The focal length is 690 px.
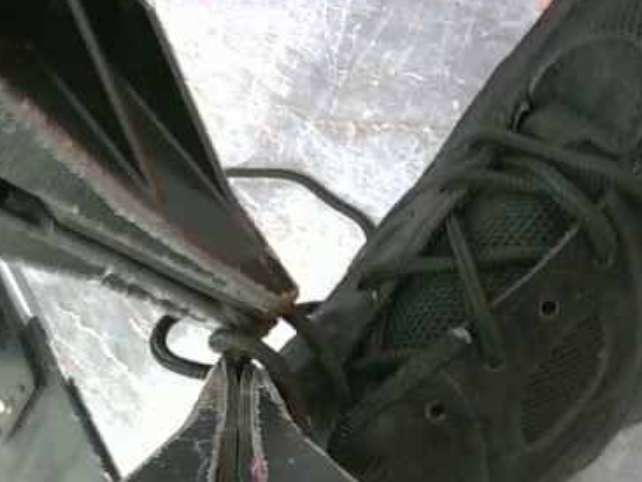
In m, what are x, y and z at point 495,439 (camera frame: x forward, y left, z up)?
(0.142, -0.036, -0.041)

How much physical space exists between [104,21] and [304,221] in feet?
0.533

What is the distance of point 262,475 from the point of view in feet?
0.281

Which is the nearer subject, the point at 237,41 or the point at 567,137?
the point at 567,137

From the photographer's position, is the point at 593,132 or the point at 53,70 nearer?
the point at 53,70

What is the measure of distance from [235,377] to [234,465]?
1.74 inches

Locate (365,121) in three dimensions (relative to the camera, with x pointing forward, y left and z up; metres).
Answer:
(0.292, -0.018, 0.049)

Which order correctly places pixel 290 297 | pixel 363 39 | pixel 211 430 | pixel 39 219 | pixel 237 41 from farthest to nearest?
pixel 237 41, pixel 363 39, pixel 290 297, pixel 39 219, pixel 211 430

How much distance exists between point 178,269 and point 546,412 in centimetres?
8.2

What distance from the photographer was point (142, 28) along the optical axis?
156mm

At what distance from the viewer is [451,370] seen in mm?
137

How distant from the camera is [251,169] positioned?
0.327m

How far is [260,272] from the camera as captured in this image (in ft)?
0.473

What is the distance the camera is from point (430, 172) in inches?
7.42

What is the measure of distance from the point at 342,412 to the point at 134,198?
6.2 cm

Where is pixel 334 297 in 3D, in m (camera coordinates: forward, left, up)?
(0.175, -0.003, -0.014)

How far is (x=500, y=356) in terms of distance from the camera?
0.448ft

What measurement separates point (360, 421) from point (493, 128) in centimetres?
7.8

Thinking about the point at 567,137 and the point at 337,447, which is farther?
the point at 567,137

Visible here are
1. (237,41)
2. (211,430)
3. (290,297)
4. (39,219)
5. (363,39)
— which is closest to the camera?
(211,430)

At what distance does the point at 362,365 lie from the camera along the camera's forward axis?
0.148m

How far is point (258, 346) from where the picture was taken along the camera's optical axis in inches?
5.53
